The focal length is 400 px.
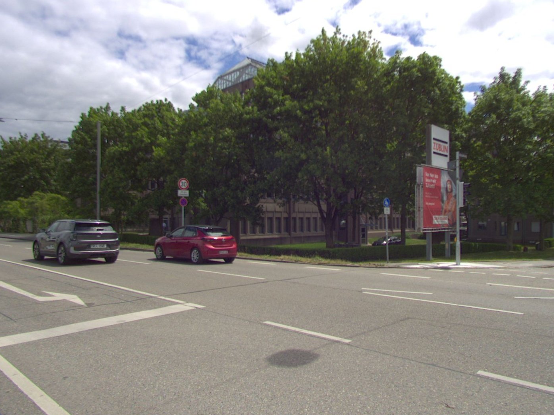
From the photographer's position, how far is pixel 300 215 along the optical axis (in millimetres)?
45750

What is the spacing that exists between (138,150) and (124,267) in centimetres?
2087

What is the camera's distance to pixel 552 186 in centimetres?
2100

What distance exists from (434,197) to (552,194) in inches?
281

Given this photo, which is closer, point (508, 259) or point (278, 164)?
point (508, 259)

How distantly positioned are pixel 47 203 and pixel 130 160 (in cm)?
1835

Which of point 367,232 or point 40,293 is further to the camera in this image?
point 367,232

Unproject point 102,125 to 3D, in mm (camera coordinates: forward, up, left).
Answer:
(38553, 7500, 16372)

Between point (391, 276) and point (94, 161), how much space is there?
34.0 metres

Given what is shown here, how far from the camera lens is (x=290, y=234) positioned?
146 feet

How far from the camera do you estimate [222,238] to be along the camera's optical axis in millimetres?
14134

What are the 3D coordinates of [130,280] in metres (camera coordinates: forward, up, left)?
(10.50, -1.85, 3.79)

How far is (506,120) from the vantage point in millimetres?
22665

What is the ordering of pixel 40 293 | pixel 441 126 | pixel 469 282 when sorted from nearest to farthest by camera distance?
pixel 40 293 < pixel 469 282 < pixel 441 126

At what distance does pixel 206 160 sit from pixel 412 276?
19282mm

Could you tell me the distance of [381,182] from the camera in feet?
77.9

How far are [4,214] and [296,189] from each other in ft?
163

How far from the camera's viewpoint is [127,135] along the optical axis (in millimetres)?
33240

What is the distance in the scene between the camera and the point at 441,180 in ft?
66.8

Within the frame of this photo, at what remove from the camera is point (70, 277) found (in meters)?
10.7

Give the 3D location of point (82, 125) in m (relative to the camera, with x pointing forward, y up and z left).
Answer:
(38.67, 7.53, 18.32)

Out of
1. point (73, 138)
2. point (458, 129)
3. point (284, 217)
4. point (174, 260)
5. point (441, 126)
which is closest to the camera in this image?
point (174, 260)

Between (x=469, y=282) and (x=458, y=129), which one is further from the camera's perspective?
(x=458, y=129)
